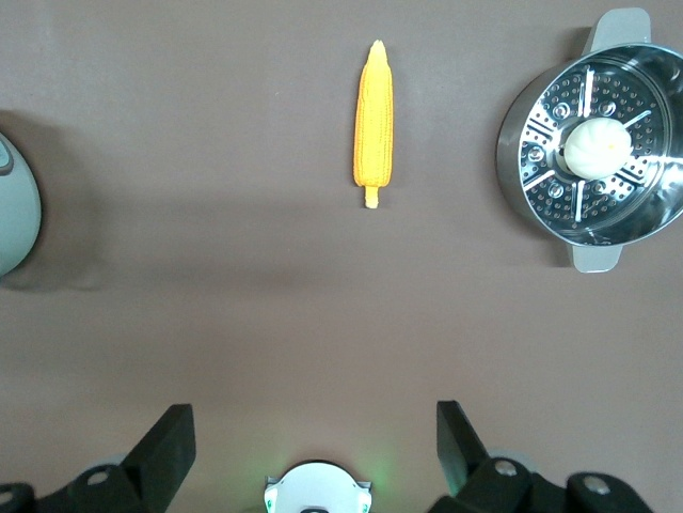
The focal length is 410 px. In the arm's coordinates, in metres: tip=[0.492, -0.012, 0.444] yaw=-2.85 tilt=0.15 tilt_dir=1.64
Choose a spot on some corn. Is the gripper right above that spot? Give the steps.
Corn: pixel (374, 141)
Where the gripper would land: (343, 218)
Offset right in the image: about 0.040 m
Offset up in the image: about 0.107 m
Image right, in the arm's axes = (cos(yaw), sin(yaw)) = (cos(-2.85), sin(-2.85)) = (-0.958, -0.287)
Image up, in the arm's axes = (-sin(yaw), cos(yaw)) = (0.287, -0.958)
Move = offset right * image right + offset up * image up = 0.040 * (-0.958, -0.287) + 0.107 * (0.287, -0.958) = (-0.008, -0.114) m
New position = tip + move = (0.492, -0.012) + (-0.008, -0.114) = (0.484, -0.126) m
Length of the move = sqrt((-0.008)^2 + (-0.114)^2) = 0.114 m
Lined up (within 0.02 m)? 0.114 >= 0.02, so no
